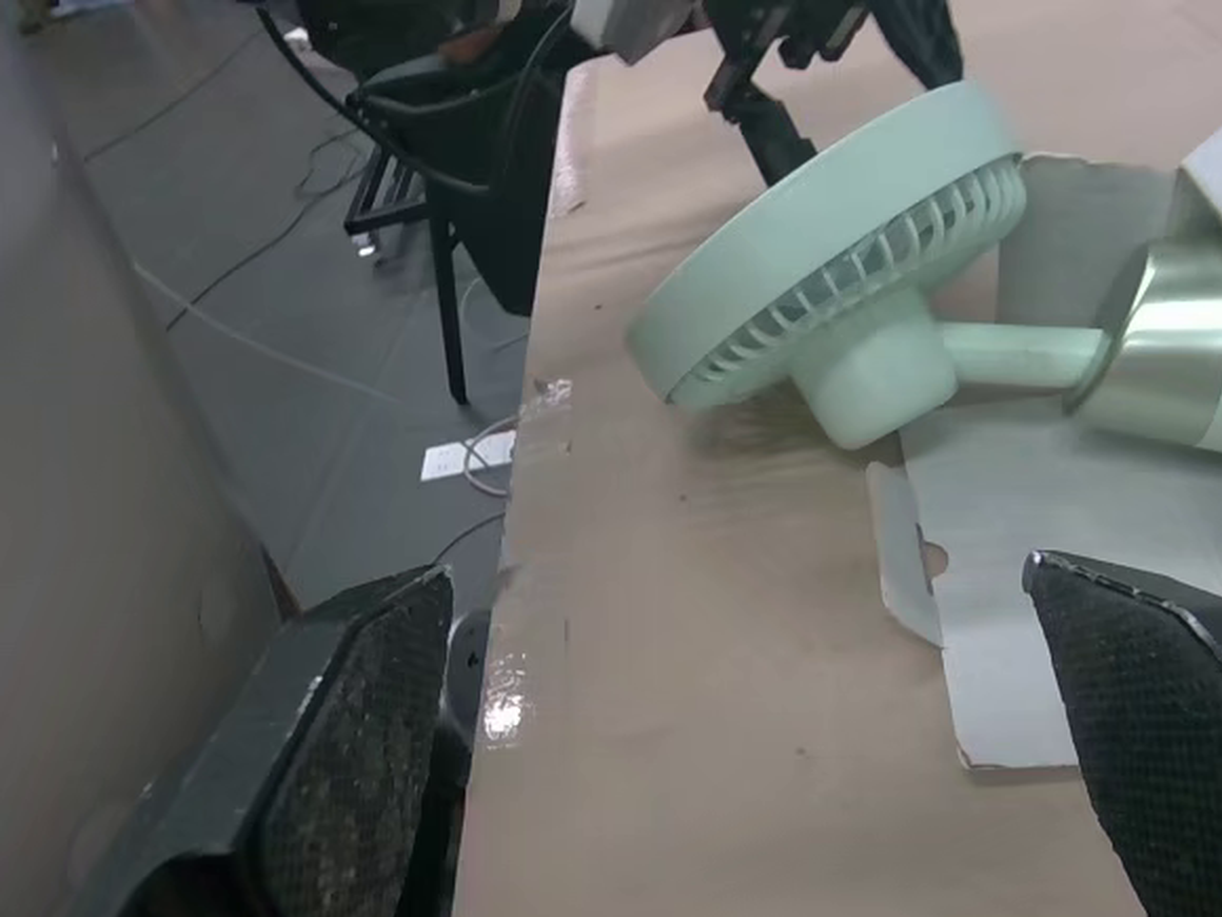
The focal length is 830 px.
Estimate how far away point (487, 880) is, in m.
0.23
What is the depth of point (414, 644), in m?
0.08
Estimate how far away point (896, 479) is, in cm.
28.7
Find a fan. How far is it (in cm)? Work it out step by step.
Location: (803, 294)
Endpoints: (661, 393), (999, 240)
Span in the image = √((999 − 661)² + (393 − 240)²) = 371 px
Physical span ≈ 11.3 cm
Depth = focal length × physical span / span in the image = 830 × 11.3 / 371 = 25.3 cm
